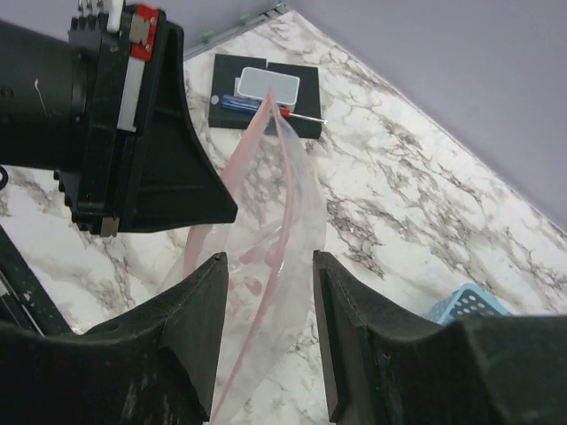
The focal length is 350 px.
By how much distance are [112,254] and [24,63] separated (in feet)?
1.388

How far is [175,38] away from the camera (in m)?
0.148

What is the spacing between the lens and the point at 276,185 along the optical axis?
0.586 meters

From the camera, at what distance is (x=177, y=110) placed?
0.551 feet

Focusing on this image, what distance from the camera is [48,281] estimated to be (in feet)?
1.551

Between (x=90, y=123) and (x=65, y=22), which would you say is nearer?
(x=90, y=123)

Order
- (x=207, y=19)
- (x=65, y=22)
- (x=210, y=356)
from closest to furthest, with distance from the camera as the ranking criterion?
1. (x=210, y=356)
2. (x=65, y=22)
3. (x=207, y=19)

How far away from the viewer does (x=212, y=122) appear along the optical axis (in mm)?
607

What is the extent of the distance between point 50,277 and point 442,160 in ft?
2.224

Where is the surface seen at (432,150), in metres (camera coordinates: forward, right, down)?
(0.666, 0.282, -0.124)

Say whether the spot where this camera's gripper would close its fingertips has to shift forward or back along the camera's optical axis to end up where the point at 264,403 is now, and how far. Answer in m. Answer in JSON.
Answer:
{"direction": "forward", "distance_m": 0.295}

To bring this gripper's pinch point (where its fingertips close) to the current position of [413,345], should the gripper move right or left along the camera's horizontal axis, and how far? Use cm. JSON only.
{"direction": "right", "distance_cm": 2.1}

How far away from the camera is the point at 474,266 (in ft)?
1.873

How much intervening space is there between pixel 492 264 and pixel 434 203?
137mm

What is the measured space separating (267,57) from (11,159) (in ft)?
2.152

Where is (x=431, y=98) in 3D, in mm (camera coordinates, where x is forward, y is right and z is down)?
(685, 287, -231)

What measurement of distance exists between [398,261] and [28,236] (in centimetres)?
55.6

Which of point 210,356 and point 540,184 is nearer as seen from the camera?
point 210,356

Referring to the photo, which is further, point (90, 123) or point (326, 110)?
point (326, 110)

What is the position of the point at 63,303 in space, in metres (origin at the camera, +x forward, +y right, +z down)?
(0.463, -0.301, 0.119)

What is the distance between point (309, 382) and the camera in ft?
1.515

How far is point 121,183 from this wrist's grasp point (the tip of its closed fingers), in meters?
0.073

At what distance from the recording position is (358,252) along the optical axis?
21.76 inches

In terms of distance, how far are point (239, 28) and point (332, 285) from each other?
0.788 m

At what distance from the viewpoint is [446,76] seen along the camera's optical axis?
633 mm

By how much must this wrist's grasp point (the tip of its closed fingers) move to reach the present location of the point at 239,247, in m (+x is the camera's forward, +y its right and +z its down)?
(0.379, -0.065, 0.030)

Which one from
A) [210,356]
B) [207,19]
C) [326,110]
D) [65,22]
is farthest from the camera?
[207,19]
